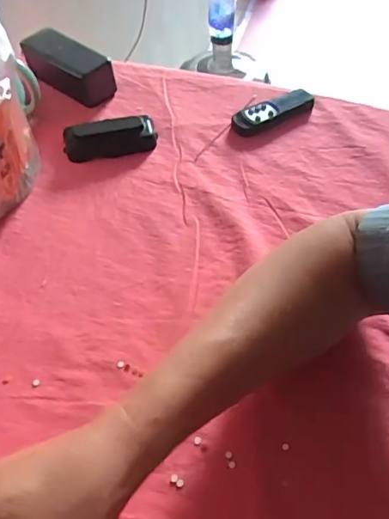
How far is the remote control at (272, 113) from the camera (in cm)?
62.5
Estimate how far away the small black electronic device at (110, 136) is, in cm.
59.2
